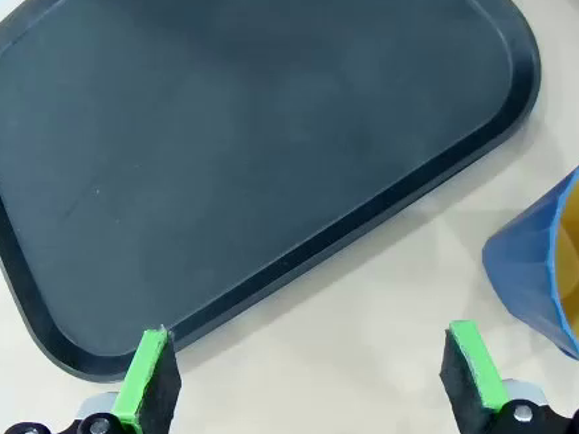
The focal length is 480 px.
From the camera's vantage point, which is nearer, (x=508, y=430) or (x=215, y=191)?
(x=508, y=430)

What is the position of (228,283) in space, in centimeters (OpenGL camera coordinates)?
(-3.3, -3.6, -25.5)

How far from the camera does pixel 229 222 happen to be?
0.846ft

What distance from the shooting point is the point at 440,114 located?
24.7cm

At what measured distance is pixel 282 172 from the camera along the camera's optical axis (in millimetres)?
256

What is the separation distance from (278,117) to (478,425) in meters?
0.20

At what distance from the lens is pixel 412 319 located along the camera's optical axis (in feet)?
0.79

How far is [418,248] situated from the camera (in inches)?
9.67

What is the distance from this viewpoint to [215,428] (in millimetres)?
251

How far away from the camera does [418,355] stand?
0.24 metres

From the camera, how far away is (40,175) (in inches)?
11.01

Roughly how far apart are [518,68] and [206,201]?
19.2 cm

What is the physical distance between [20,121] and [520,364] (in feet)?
1.13

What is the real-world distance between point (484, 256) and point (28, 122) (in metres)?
0.29

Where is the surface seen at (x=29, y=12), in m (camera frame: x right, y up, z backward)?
(-0.190, 0.146, -0.291)

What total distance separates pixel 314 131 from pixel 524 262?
0.14 metres

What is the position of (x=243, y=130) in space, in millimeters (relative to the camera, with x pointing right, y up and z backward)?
(-26, 48, -262)

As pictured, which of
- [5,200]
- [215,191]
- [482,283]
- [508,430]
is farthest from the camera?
[5,200]

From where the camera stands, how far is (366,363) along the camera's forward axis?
0.798 ft

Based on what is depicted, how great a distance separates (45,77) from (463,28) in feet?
0.88

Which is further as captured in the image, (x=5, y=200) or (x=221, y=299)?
(x=5, y=200)

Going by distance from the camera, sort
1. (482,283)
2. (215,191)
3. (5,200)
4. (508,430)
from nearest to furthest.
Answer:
(508,430) < (482,283) < (215,191) < (5,200)

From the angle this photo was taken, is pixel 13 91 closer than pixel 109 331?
No
